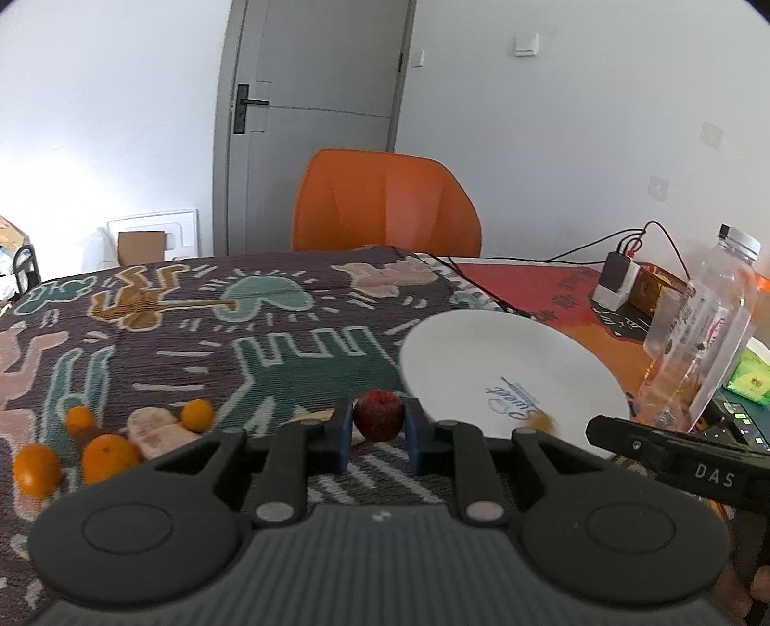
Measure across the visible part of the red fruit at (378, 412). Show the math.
Real size ≈ 2.0 cm
Edge pixels: (378, 390), (378, 441)
Apparent size = 441 − 390 = 51 px
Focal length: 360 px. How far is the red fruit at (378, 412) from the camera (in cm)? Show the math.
Distance from the camera = focal length × real size / apparent size = 360 × 2.0 / 51 = 14.1 cm
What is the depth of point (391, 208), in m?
0.848
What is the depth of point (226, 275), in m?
0.443
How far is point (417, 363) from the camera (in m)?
0.286
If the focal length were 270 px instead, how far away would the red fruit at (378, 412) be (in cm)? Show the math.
Distance from the camera = focal length × real size / apparent size = 270 × 2.0 / 51 = 10.6 cm
